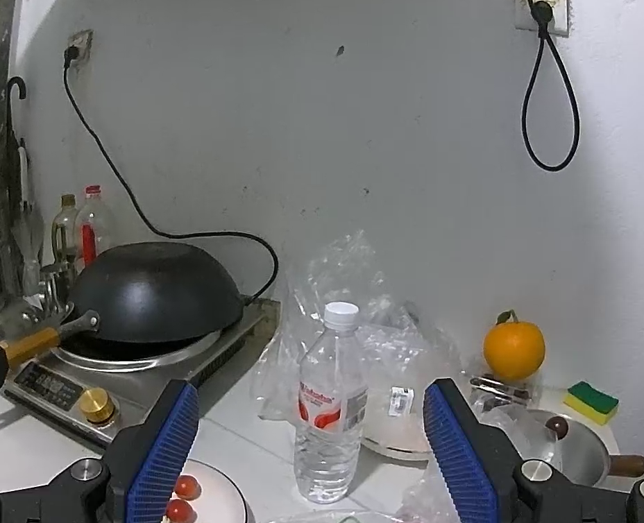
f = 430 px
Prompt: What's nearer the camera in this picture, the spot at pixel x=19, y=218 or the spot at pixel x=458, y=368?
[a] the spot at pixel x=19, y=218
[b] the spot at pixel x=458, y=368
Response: [b]

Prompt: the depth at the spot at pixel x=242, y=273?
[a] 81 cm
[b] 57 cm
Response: [a]

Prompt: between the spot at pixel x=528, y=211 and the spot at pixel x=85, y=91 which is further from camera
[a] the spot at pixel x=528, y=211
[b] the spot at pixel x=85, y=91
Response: [b]

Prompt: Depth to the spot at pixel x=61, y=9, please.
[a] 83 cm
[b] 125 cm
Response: [a]

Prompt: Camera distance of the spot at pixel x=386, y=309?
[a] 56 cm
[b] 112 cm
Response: [a]

